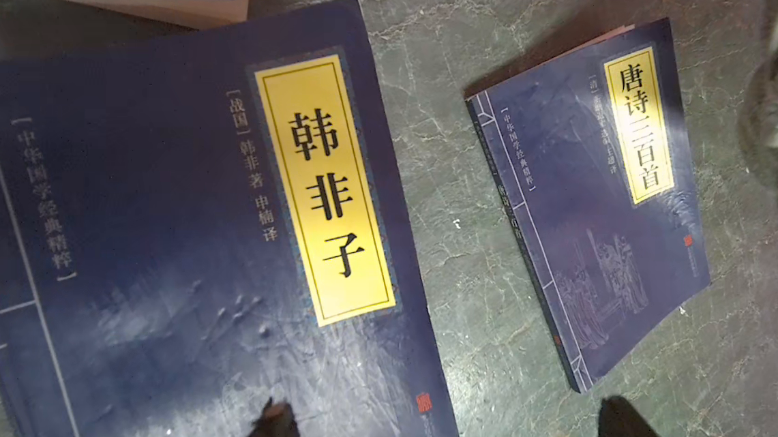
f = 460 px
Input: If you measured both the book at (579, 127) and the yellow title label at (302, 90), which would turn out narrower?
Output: yellow title label
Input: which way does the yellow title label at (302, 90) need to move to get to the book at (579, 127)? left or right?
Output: right
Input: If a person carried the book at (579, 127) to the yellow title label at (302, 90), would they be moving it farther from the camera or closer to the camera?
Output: closer
